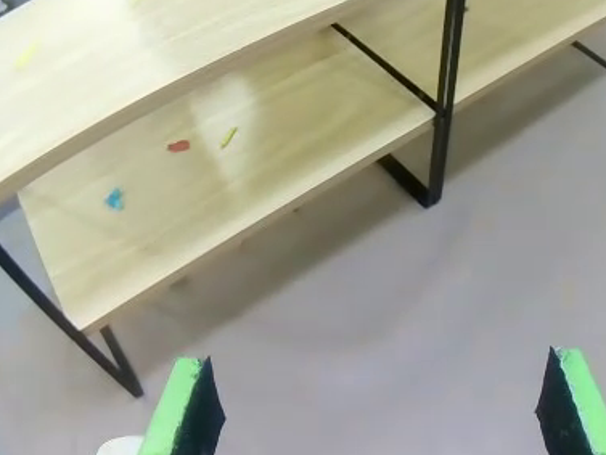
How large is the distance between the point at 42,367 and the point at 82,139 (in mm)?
393

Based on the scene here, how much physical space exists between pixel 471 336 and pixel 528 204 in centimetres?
19.3

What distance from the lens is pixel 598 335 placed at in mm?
577

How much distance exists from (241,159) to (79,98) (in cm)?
21.6

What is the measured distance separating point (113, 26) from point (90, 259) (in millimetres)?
211

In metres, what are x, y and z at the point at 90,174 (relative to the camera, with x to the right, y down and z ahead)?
(-0.214, -0.052, 0.562)

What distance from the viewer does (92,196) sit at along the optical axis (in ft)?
1.79

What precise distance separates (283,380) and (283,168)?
0.720 feet

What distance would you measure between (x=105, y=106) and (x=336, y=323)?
1.192 ft

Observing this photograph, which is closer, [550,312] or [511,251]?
[550,312]

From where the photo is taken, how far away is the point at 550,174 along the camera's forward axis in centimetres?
70.2

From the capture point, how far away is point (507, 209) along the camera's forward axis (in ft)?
2.23

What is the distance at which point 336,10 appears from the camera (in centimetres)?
38.7

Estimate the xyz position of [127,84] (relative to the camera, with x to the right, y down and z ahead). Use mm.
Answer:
(-114, -91, 358)

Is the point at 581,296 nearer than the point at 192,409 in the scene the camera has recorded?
No

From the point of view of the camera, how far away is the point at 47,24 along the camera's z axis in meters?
0.41

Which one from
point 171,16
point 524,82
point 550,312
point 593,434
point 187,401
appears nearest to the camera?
point 593,434

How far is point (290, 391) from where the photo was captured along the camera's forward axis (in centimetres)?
58.6

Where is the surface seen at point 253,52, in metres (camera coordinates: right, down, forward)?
(-0.034, -0.115, 0.375)

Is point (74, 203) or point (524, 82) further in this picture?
point (524, 82)

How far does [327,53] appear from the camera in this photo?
0.63 meters

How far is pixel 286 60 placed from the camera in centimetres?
62.7

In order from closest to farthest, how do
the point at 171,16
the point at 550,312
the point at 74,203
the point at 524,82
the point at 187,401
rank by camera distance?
the point at 187,401 → the point at 171,16 → the point at 74,203 → the point at 550,312 → the point at 524,82
